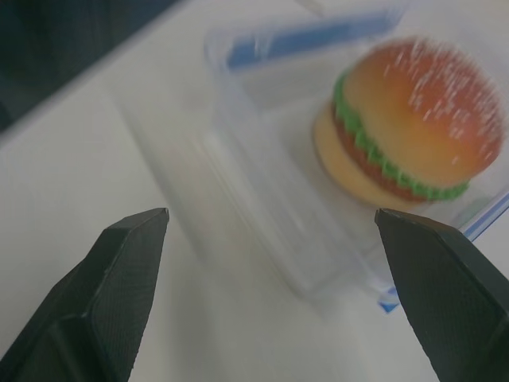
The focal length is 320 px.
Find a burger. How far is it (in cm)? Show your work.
Location: (409, 127)
Endpoints: (348, 190), (471, 60)
Span in the image = √((471 − 348)² + (190 − 60)²) = 179 px
Real span ≈ 9.8 cm
Depth = focal length × real span / span in the image = 320 × 9.8 / 179 = 17.5 cm
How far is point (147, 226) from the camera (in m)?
0.083
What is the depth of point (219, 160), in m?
0.191
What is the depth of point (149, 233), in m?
0.086
